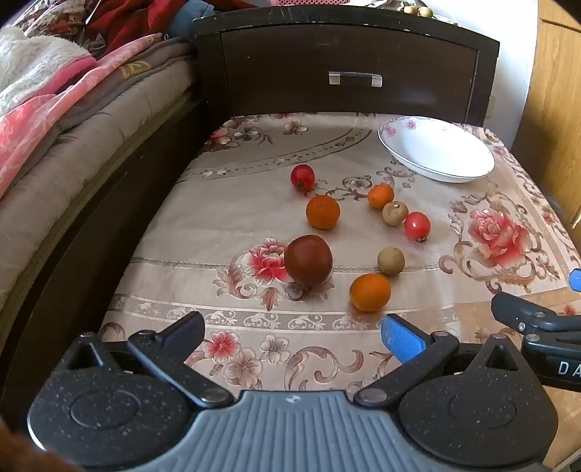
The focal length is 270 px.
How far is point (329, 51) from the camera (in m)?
0.360
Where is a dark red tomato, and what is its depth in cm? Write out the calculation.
Location: (301, 176)
Edge pixels: (290, 178), (314, 178)
Apparent span = 314 - 290 = 24 px
True span ~ 2.9 cm
Depth = focal length * true span / apparent span = 270 * 2.9 / 24 = 32.6 cm
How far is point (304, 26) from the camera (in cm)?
32.8
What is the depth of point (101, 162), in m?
0.233
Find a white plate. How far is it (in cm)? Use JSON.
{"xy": [434, 148], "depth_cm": 37.3}
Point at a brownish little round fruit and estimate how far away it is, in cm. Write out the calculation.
Location: (307, 254)
Edge pixels: (308, 235), (308, 286)
Apparent span = 286 - 235 = 51 px
True span ~ 4.3 cm
Depth = focal length * true span / apparent span = 270 * 4.3 / 51 = 22.8 cm
